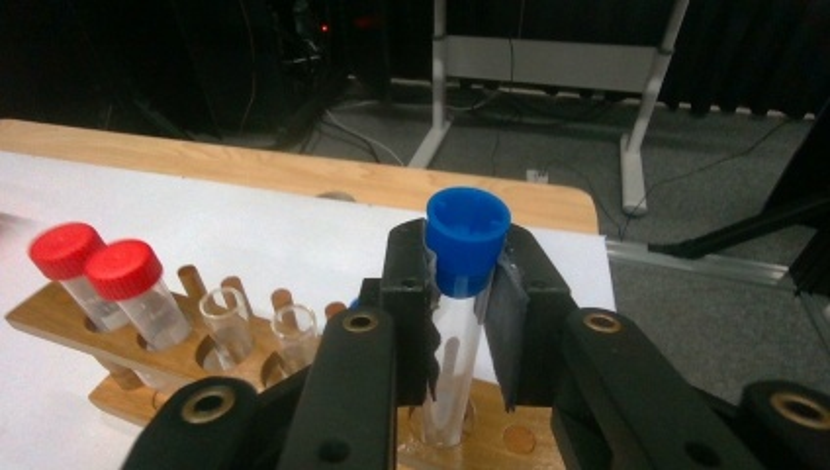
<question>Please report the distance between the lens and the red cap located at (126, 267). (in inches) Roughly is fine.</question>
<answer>6in</answer>
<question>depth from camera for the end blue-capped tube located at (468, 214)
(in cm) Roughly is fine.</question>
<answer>9cm</answer>
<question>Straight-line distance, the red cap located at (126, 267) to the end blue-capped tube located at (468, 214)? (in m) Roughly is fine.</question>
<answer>0.12m</answer>
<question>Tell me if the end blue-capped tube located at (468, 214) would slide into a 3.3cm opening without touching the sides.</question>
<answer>yes</answer>
